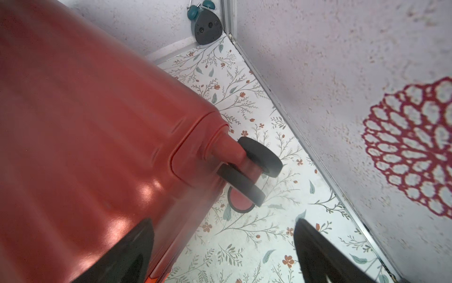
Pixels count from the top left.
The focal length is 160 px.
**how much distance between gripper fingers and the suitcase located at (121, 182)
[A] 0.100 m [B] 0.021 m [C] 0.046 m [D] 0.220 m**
[A]

